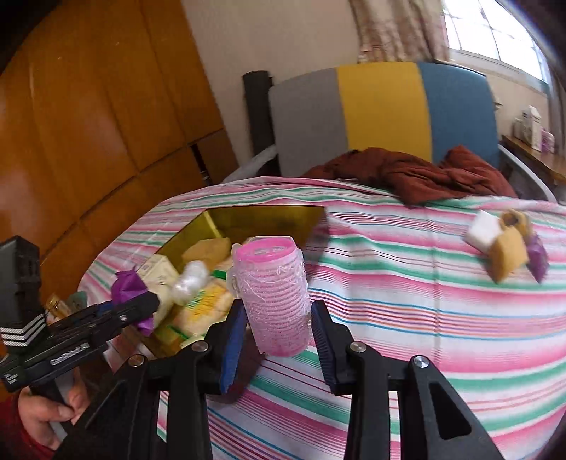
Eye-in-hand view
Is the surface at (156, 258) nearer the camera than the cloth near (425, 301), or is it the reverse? The cloth near (425, 301)
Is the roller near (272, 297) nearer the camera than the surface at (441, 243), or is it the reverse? The roller near (272, 297)
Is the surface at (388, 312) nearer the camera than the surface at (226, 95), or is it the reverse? The surface at (388, 312)
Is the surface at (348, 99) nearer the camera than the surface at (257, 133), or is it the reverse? The surface at (348, 99)
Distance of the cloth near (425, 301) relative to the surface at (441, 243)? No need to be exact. 0.11 m
